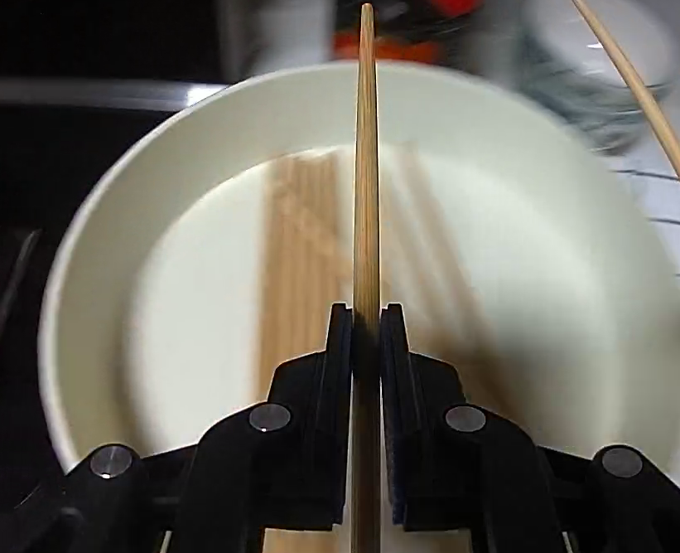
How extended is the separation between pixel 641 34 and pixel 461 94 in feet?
0.537

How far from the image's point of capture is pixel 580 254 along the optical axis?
0.278 metres

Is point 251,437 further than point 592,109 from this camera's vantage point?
No

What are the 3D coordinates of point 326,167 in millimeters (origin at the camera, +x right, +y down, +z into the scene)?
(-8, -65, 302)

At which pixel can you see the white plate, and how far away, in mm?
[84, 301], 215 mm

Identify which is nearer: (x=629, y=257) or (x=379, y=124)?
(x=629, y=257)

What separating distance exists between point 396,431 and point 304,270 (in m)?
0.185

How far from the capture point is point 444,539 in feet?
0.675

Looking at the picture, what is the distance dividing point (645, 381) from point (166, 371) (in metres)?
0.236

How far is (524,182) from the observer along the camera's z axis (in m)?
0.290

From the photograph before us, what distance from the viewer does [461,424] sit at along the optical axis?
8.2 centimetres

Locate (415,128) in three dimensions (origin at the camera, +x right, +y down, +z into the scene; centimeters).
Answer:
(4.6, -8.9, 29.9)

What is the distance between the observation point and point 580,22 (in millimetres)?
300

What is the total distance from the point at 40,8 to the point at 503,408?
16.15 inches

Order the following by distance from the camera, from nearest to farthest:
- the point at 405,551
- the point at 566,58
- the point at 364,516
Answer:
the point at 364,516, the point at 405,551, the point at 566,58

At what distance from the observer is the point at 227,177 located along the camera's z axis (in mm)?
294

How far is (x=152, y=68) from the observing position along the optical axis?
34.6 cm

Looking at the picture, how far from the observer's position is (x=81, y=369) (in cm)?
20.3
